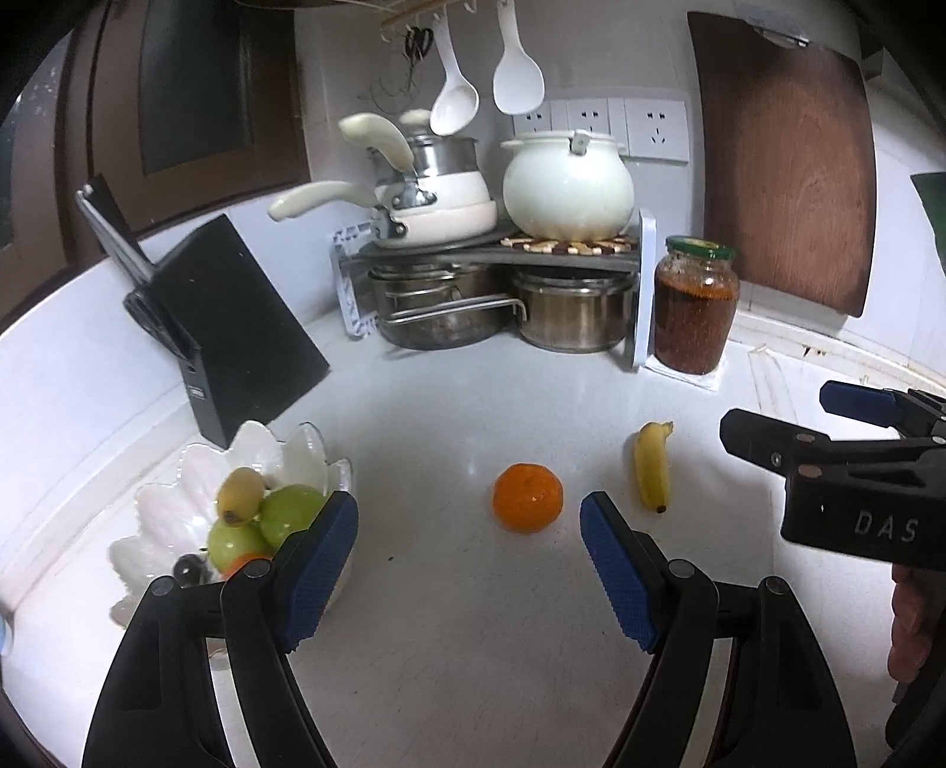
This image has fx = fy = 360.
### Okay, the white countertop at (x=473, y=650) versus the white petal-shaped fruit bowl at (x=178, y=503): which one's closer to the camera?
white countertop

### Give your best guess for how wide the round orange mandarin at (x=528, y=497) is. (in cm)
4.6

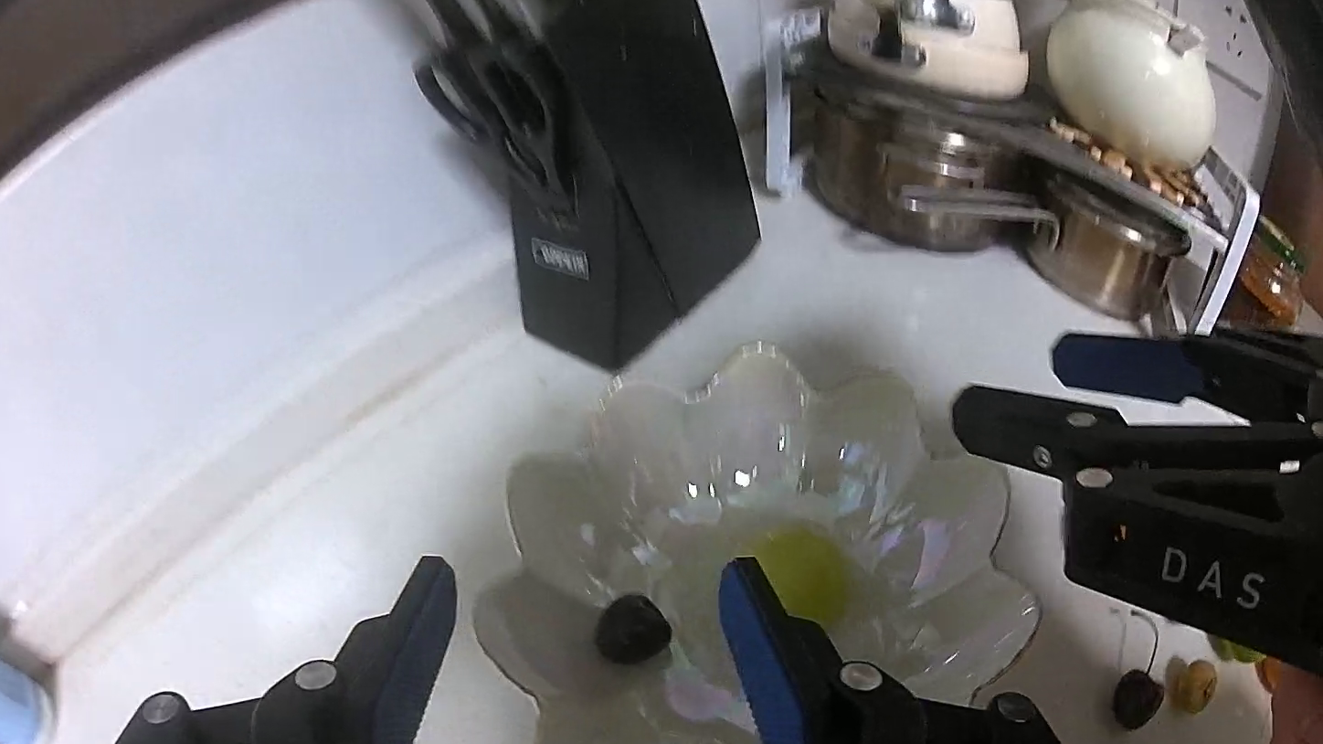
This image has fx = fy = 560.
### Okay, the steel pots at (x=939, y=187) versus the small dark fruit at (x=630, y=628): which one's closer to the camera?
small dark fruit

